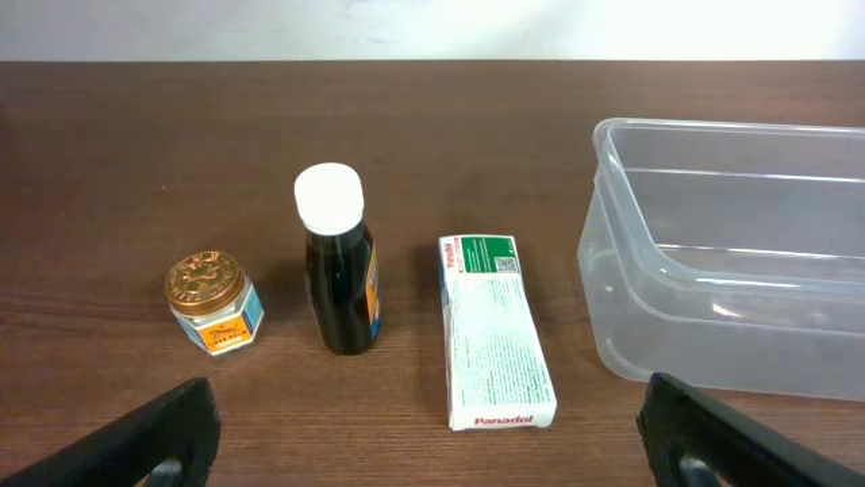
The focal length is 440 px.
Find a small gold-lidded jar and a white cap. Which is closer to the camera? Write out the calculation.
Small gold-lidded jar: at (214, 303), depth ~ 22.9 cm
White cap: at (329, 190), depth ~ 19.6 cm
Compare the depths: 19.6 < 22.9
Closer to the camera: white cap
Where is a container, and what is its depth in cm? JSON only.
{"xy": [722, 242], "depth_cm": 32.2}
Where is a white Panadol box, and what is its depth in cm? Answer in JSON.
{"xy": [500, 386], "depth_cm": 21.9}
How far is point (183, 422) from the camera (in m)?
0.083
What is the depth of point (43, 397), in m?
0.240
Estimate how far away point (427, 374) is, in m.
0.254
